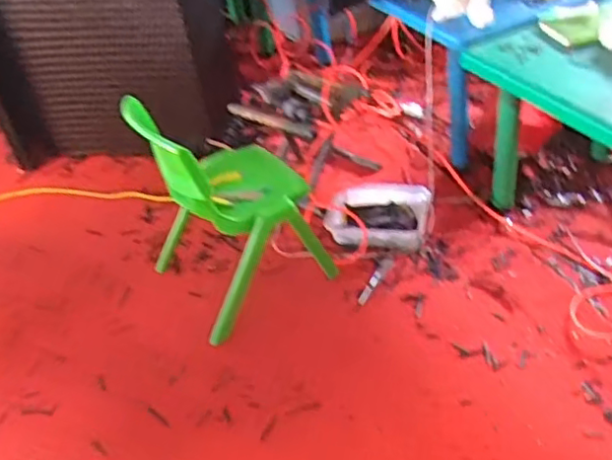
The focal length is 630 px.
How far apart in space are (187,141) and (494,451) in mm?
1700

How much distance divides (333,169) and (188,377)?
3.114 feet

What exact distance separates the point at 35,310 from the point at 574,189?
1.706 metres

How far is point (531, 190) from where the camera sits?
197.1 cm

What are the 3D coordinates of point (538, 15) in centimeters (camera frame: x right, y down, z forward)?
(66.8, -61.8, 173.0)

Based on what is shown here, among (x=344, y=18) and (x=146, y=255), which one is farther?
(x=344, y=18)

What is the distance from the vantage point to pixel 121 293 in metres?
1.887

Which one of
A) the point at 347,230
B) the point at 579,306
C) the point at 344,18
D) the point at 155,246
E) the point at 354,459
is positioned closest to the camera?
the point at 354,459

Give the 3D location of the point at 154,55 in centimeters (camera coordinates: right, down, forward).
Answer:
(-52.2, -60.9, 226.9)

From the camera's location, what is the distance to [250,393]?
4.950 ft

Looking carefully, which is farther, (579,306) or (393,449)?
(579,306)

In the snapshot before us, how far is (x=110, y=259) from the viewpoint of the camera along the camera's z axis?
2.048 meters

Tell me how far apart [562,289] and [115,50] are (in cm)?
169.6

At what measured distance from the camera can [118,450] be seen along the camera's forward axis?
1455 millimetres

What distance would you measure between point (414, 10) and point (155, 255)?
1.095 meters

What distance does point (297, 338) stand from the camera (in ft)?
5.261

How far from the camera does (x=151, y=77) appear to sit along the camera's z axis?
91.70 inches

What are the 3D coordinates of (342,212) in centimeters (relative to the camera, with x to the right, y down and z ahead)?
(11.1, -5.2, 186.0)

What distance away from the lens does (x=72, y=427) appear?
5.010 feet

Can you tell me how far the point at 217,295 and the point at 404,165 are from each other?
0.778m

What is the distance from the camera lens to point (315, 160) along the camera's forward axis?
224.1 centimetres

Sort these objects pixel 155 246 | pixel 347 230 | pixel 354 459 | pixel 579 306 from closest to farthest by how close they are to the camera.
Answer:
1. pixel 354 459
2. pixel 579 306
3. pixel 347 230
4. pixel 155 246

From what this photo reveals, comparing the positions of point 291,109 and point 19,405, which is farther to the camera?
point 291,109
